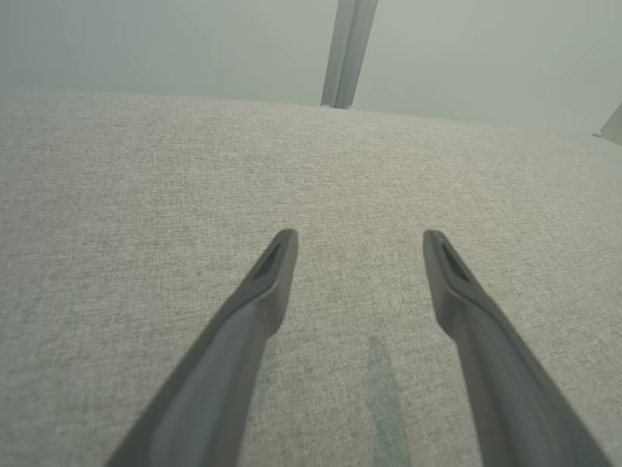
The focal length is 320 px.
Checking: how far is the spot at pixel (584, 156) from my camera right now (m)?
0.350 m

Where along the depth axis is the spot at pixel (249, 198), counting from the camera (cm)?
18.6 cm

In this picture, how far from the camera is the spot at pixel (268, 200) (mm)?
186 mm

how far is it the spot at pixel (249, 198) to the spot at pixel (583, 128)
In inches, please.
46.2 in

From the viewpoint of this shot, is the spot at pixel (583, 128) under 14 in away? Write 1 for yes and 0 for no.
0

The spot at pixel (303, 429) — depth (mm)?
109 mm

